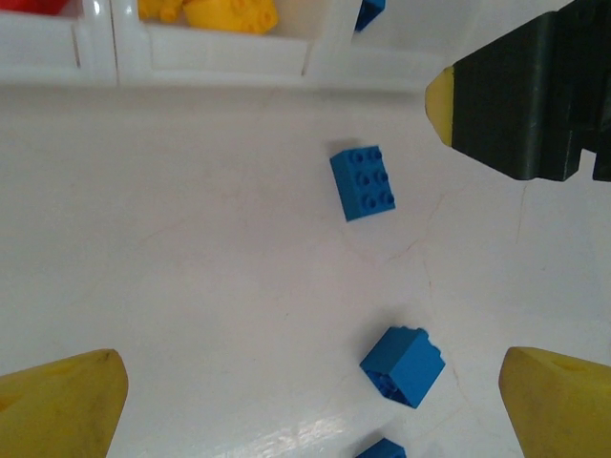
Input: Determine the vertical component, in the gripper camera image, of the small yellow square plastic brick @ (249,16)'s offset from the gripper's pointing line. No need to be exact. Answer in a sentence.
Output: The gripper's vertical error to the small yellow square plastic brick @ (249,16), expressed in its own frame, is 4 inches up.
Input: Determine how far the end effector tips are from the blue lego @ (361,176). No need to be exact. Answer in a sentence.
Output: The blue lego @ (361,176) is located 7 inches from the end effector's fingertips.
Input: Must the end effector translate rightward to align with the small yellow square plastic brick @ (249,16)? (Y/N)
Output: N
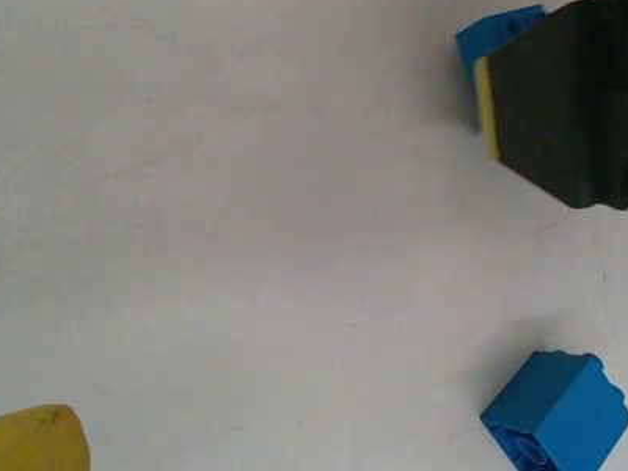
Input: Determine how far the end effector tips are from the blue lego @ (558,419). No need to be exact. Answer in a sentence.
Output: The blue lego @ (558,419) is located 6 inches from the end effector's fingertips.
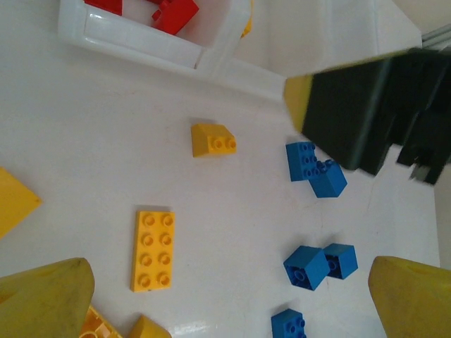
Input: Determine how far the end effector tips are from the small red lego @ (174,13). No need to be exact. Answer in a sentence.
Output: The small red lego @ (174,13) is located 9 inches from the end effector's fingertips.
